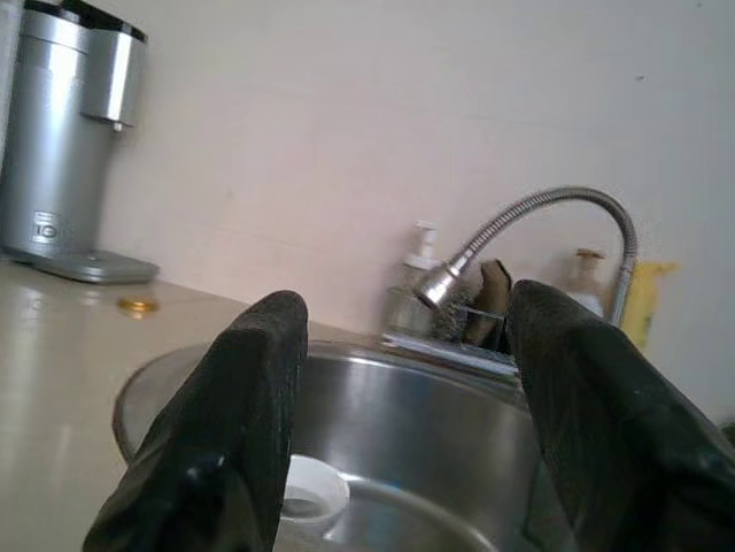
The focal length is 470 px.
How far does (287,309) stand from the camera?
9.0 centimetres

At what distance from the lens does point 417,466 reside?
1.884 feet

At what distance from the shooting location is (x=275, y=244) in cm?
76.9

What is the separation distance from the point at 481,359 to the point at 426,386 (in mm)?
81

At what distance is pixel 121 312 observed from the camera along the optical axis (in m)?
0.587

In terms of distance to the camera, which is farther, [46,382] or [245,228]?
[245,228]

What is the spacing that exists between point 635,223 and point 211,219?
653 millimetres

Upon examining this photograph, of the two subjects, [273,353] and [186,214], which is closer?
[273,353]

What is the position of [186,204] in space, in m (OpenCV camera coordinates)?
(-0.319, -0.117, 0.810)

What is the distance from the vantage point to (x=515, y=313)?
10.1cm

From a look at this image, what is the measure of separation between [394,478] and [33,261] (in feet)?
2.027

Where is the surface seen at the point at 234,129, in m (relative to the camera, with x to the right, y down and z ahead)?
(-0.227, -0.240, 0.784)

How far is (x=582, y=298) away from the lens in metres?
0.586

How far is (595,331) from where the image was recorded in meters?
0.073

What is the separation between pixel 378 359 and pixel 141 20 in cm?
72.2

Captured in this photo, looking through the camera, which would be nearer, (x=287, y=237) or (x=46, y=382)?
(x=46, y=382)

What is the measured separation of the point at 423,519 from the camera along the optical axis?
54.9 cm

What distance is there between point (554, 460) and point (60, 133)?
84.7 centimetres

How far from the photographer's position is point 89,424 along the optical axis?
0.309 metres

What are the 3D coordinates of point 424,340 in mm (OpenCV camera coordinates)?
(76, 95, 630)

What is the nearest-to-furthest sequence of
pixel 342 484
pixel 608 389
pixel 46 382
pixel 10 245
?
pixel 608 389 < pixel 46 382 < pixel 342 484 < pixel 10 245

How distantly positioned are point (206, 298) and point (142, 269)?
11.9 centimetres

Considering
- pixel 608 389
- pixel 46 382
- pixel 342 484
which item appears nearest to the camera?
pixel 608 389
